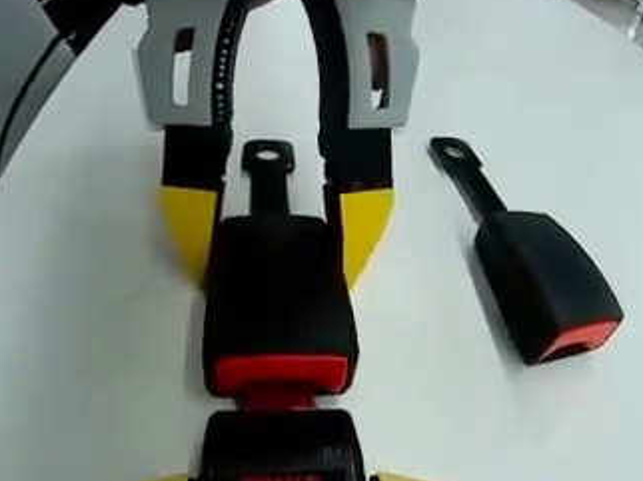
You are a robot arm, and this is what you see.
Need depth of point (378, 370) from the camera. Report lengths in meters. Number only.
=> 0.164
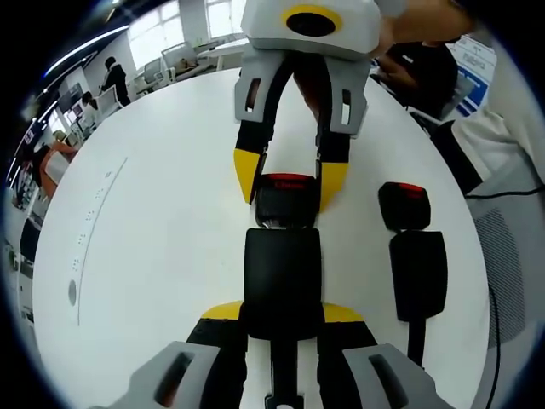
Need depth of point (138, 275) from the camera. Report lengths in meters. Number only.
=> 0.134
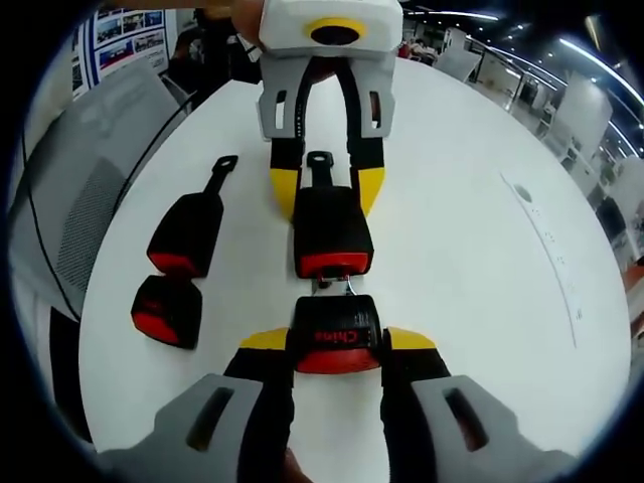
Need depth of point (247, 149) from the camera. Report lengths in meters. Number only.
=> 0.248
